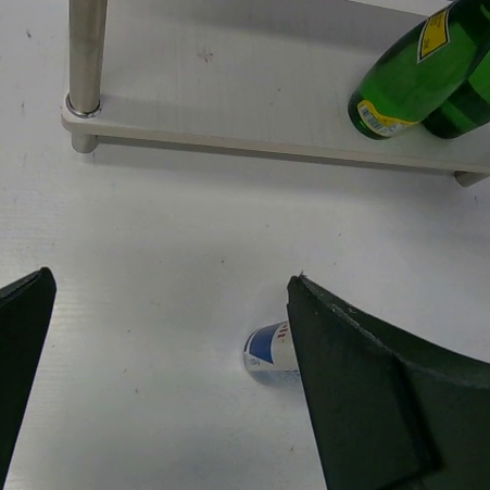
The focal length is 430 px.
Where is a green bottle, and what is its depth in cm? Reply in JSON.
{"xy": [425, 66], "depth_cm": 35.6}
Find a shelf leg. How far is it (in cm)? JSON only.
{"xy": [90, 39], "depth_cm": 28.1}
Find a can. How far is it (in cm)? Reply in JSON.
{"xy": [271, 365], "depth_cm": 33.2}
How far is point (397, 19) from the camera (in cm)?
48.8
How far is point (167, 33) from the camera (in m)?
0.40
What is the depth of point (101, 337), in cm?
36.7
